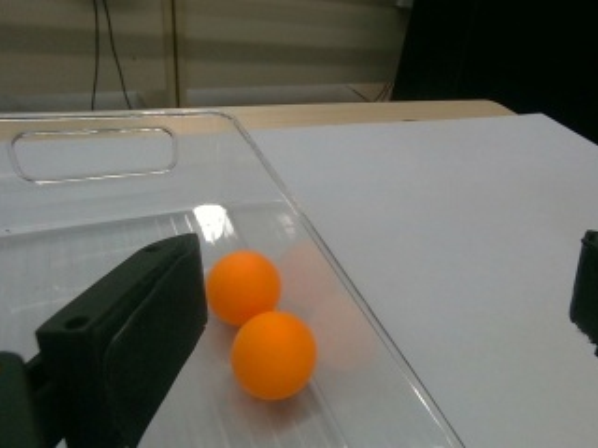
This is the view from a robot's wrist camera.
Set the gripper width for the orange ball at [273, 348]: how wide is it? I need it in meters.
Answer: The orange ball at [273, 348] measures 0.038m across.
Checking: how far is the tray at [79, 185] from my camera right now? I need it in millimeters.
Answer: Looking through the camera, the tray at [79, 185] is about 260mm away.
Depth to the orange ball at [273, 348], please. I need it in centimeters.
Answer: The orange ball at [273, 348] is at a depth of 18.3cm.
